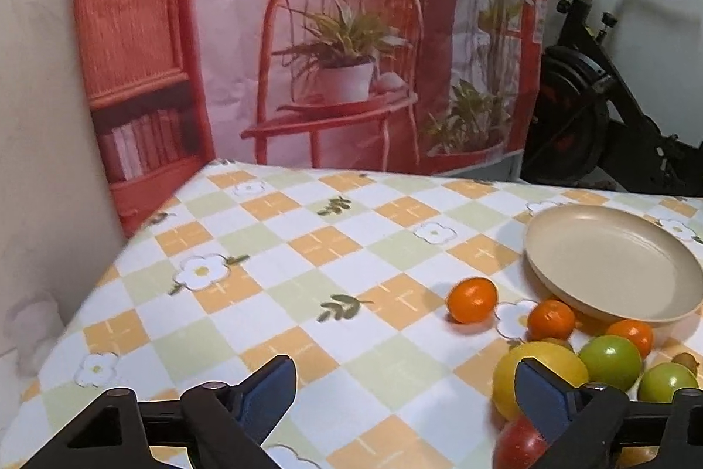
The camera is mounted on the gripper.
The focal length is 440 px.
**Question:** If the round green fruit near x=612, y=363 were pushed sideways toward the image's middle, would it go left or right?
**Answer:** left

**Question:** From the camera's view, can you rule out the small glossy orange near x=473, y=298 being to the left of the round green fruit near x=612, y=363?
**Answer:** no

